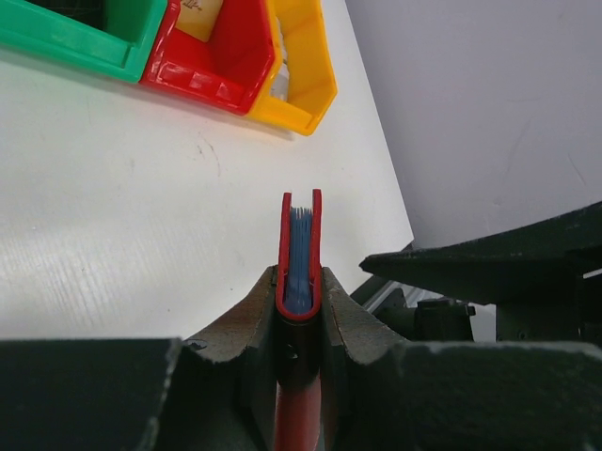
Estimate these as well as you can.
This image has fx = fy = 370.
1. Need depth of the spot at pixel [535, 374] from the camera. Report lengths in millimeters. No need to be exact. Number only.
32
2. Need depth of the spot at pixel [570, 29] from the camera. Report lengths in millimeters. No need to be exact. Number only.
615
3. Need depth of the spot at pixel [306, 326] from the camera. Report lengths in millimeters. No need to be exact. Number only.
111
